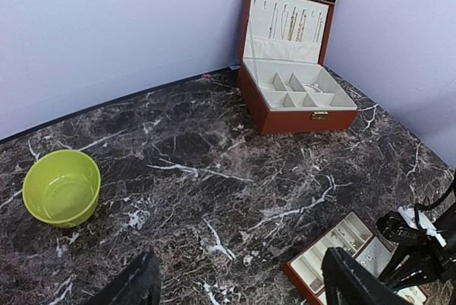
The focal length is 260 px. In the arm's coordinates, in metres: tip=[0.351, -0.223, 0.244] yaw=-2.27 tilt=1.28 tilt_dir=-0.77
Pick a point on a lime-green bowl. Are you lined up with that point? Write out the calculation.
Lime-green bowl: pixel (62, 188)
Where the gripper would land if it went straight down: below the picture
Gap right in the picture ≈ -0.211 m
Gap up in the picture ≈ 0.140 m
Picture right, in the arm's axes = (cos(yaw), sin(yaw)) = (cos(-2.27), sin(-2.27)) = (-0.644, -0.765)
Picture up, in the arm's axes = (-sin(yaw), cos(yaw)) = (0.765, -0.644)
Move = gap right × picture right + gap up × picture up = -0.211 × (-0.644, -0.765) + 0.140 × (0.765, -0.644) = (0.243, 0.071) m
New position = tip + move = (0.351, -0.223) + (0.243, 0.071) = (0.594, -0.152) m
Length of the move = √(0.243² + 0.071²) = 0.253 m
Lined up (within 0.02 m)? 0.253 ≥ 0.02, so no
